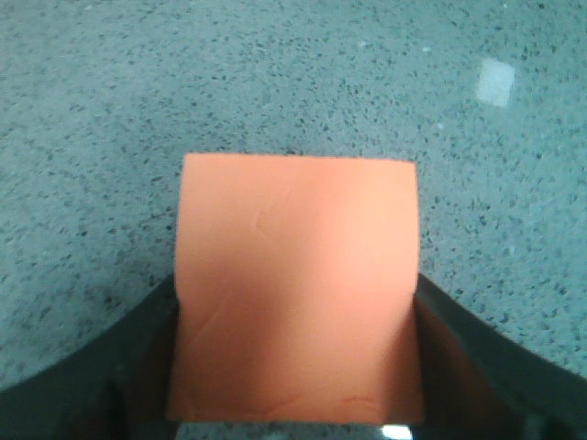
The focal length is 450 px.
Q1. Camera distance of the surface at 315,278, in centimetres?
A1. 10.5 cm

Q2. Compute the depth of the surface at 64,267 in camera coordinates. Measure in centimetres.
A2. 16.8 cm

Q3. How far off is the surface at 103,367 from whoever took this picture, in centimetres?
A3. 7.5 cm

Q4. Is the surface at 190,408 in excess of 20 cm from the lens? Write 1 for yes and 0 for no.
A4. 0

